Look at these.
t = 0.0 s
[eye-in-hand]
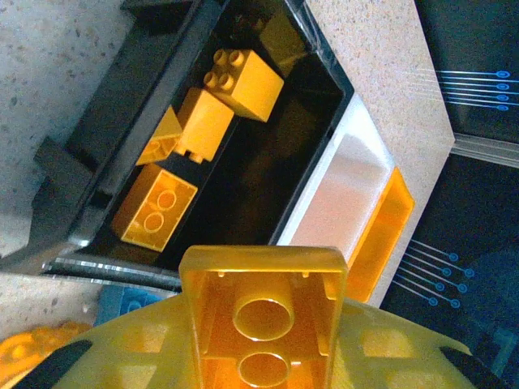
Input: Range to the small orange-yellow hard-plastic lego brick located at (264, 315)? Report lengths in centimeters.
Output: Approximately 8.1 cm
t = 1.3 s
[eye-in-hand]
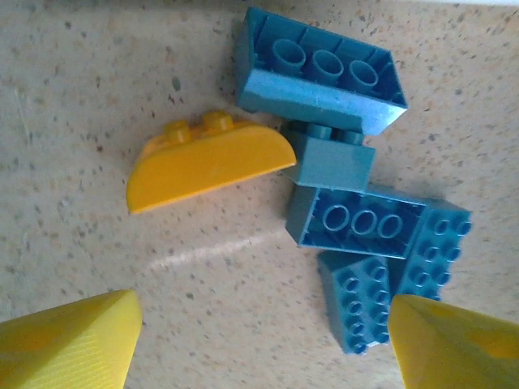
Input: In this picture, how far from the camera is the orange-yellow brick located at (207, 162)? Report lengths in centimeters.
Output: Approximately 11.0 cm
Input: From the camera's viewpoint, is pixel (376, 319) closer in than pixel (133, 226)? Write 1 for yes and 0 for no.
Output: 0
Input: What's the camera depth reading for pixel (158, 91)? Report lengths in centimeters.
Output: Approximately 12.8 cm
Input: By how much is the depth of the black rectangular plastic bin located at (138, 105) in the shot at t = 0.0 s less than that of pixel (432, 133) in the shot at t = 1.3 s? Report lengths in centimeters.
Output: 5.7 cm
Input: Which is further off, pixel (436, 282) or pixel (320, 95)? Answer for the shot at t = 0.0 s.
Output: Pixel (436, 282)
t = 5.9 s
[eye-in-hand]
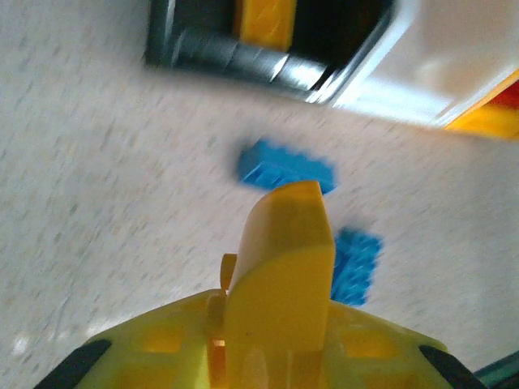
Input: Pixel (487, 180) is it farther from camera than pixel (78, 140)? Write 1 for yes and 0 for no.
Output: 1
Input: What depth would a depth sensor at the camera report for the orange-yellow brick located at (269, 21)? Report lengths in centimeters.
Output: Approximately 19.2 cm
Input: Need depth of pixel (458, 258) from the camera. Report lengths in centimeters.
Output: Approximately 35.6 cm
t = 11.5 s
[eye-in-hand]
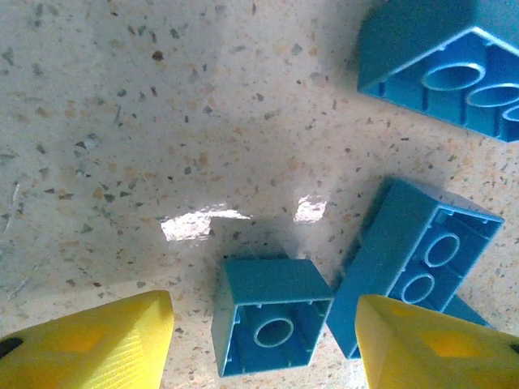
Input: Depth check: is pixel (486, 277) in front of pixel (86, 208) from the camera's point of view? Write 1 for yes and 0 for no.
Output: 0
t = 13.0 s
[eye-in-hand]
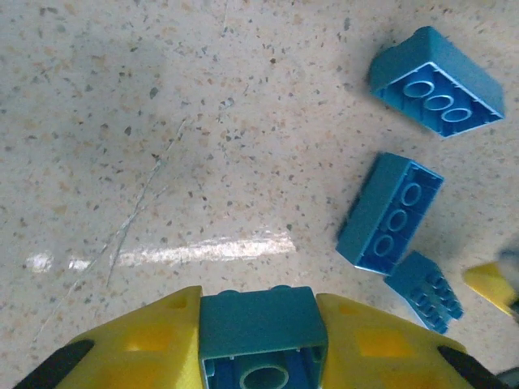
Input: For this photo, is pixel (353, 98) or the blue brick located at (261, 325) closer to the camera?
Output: The blue brick located at (261, 325)
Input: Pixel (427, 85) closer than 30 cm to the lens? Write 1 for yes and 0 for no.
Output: 1
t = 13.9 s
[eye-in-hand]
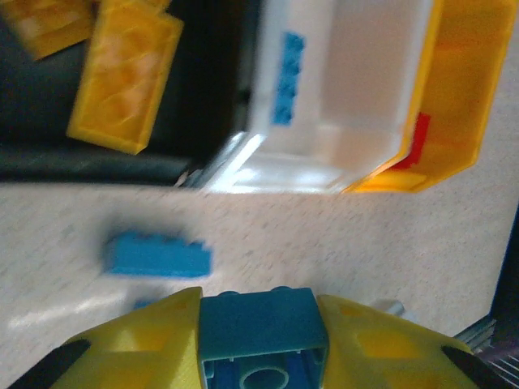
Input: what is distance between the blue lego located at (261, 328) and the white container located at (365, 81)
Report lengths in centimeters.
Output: Approximately 20.7 cm
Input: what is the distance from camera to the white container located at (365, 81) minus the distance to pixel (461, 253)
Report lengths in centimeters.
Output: Approximately -26.6 cm
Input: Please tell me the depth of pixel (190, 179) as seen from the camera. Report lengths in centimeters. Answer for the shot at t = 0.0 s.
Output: Approximately 23.2 cm
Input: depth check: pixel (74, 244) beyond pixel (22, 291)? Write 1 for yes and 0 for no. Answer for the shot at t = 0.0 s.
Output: 0
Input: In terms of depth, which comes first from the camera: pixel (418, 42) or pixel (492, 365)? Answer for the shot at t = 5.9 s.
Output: Pixel (418, 42)
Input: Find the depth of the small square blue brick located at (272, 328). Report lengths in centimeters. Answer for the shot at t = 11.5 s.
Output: Approximately 10.2 cm
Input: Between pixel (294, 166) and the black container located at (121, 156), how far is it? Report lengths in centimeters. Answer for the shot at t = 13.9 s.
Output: Approximately 11.4 cm
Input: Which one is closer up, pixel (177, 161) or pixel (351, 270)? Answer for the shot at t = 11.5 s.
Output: Pixel (177, 161)
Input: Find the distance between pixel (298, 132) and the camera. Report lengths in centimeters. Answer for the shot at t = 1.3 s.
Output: Approximately 12.9 cm
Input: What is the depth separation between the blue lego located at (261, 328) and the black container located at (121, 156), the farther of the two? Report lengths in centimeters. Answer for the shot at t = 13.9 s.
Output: Approximately 7.7 cm
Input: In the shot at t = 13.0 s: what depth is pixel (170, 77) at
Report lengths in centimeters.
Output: Approximately 12.8 cm
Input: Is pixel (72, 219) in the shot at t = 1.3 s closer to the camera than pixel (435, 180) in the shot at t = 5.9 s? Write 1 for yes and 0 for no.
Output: 1
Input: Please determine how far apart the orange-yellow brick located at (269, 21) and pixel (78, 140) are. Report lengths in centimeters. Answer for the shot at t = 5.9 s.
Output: Approximately 13.4 cm
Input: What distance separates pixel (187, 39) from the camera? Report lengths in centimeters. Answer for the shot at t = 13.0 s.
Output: Approximately 12.6 cm
